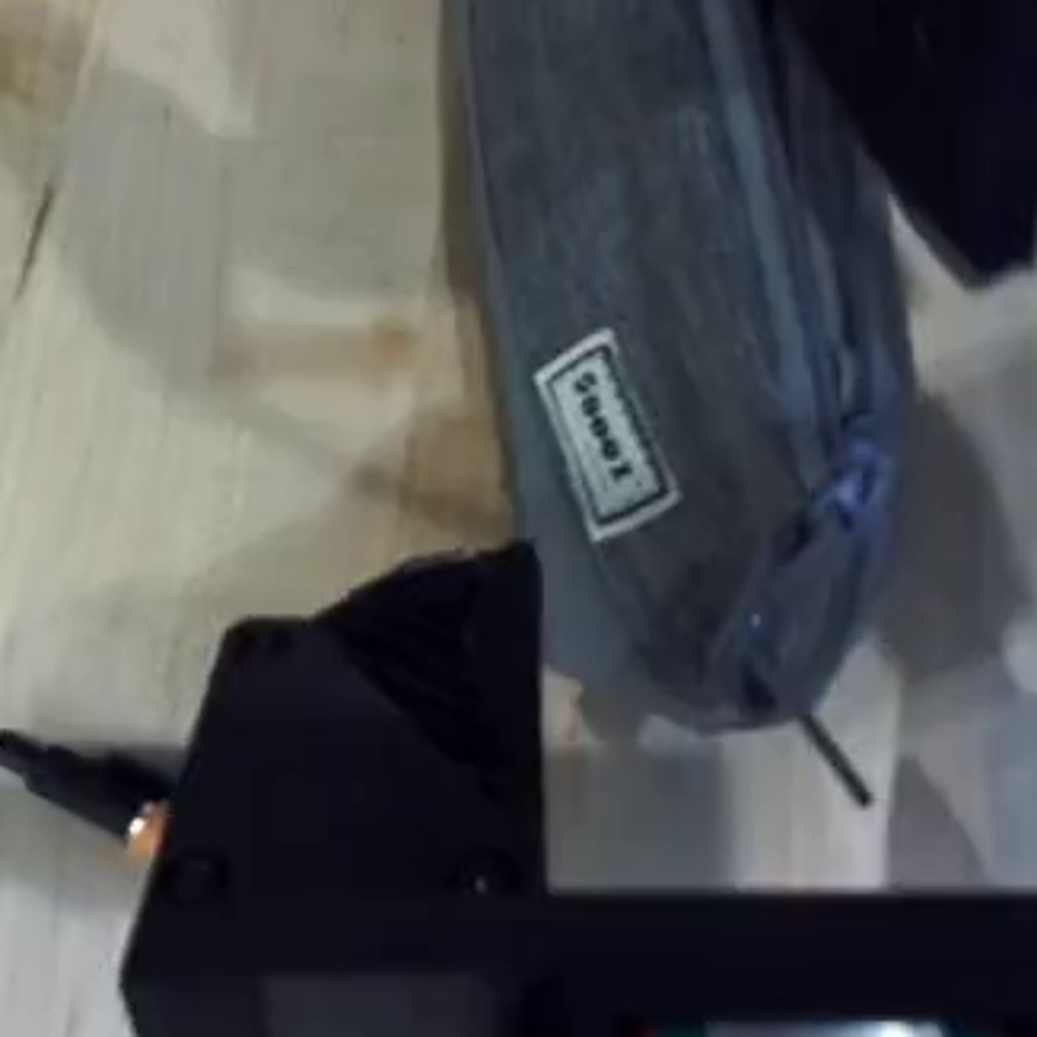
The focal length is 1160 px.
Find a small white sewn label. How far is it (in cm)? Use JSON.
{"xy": [609, 431], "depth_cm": 21.8}
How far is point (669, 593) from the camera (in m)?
0.215
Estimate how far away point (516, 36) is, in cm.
23.4
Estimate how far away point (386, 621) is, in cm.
14.2
